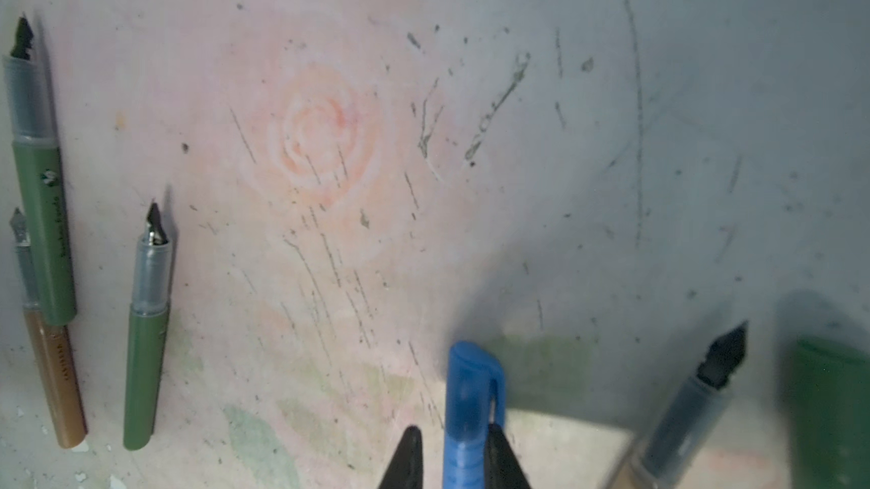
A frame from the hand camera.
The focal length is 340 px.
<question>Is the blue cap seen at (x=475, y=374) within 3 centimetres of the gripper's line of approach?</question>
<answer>yes</answer>
